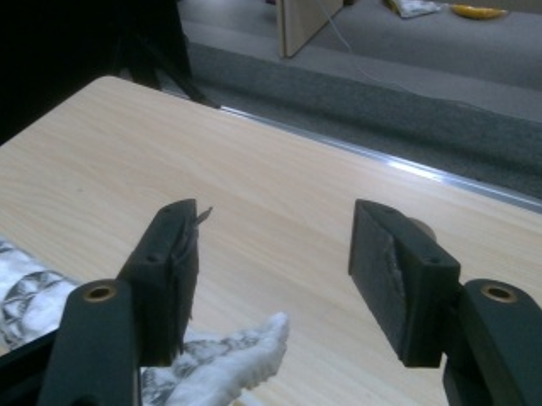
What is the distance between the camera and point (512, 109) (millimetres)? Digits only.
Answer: 1436
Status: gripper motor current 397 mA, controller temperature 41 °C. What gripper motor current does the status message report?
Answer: 397 mA
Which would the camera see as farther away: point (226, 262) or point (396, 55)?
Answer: point (396, 55)
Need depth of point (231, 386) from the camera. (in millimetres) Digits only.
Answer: 118
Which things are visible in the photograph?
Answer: The photograph shows two dark gripper fingers, a light wooden tabletop, a crumpled white patterned item, a grey ledge, a thin cable and a yellow object in the background.
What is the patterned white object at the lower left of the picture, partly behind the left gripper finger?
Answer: A crumpled, cloth-like item
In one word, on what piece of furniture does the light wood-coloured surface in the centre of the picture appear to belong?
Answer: Table
